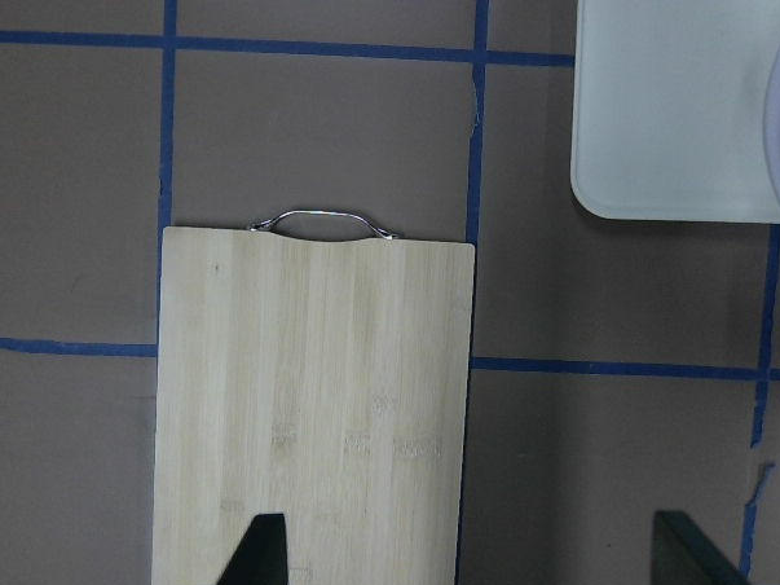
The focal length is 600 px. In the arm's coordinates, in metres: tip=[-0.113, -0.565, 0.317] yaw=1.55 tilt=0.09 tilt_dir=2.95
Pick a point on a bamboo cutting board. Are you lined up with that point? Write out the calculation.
Bamboo cutting board: pixel (311, 414)
Where the gripper would land: (430, 377)
Error right in the picture ≈ -0.095 m
Error up in the picture ≈ -0.028 m
Picture right, in the arm's axes = (cos(yaw), sin(yaw)) = (cos(1.55), sin(1.55)) = (0.021, 1.000)
Picture up, in the arm's axes = (-sin(yaw), cos(yaw)) = (-1.000, 0.021)
Move = error right · picture right + error up · picture up = -0.095 · (0.021, 1.000) + (-0.028) · (-1.000, 0.021) = (0.026, -0.096) m
Target = tip + move = (-0.113, -0.565) + (0.026, -0.096) = (-0.087, -0.661) m
Length of the move = √(0.026² + (-0.096)²) = 0.099 m
Lined up (within 0.02 m)? 0.099 ≥ 0.02, so no
